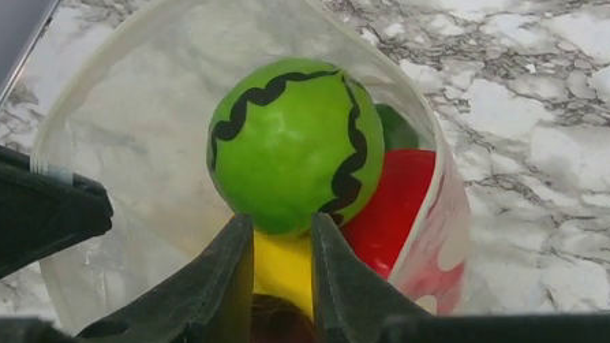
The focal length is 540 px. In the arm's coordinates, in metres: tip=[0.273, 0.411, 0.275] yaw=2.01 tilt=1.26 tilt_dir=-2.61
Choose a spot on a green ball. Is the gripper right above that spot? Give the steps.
Green ball: pixel (295, 149)
Where the gripper would land: (395, 310)
Offset right in the image: about -0.007 m
Offset up in the image: about 0.037 m
Image right, in the arm's axes = (cos(yaw), sin(yaw)) = (cos(2.01), sin(2.01)) = (-0.425, 0.905)
Image up, in the arm's axes = (-sin(yaw), cos(yaw)) = (-0.905, -0.425)
Move = offset right * image right + offset up * image up = -0.007 * (-0.425, 0.905) + 0.037 * (-0.905, -0.425) = (-0.031, -0.022) m
Target = tip + move = (0.273, 0.411) + (-0.031, -0.022) = (0.242, 0.389) m
Distance to move = sqrt((-0.031)^2 + (-0.022)^2) = 0.038 m
Lined up (within 0.02 m)? 0.038 >= 0.02, so no
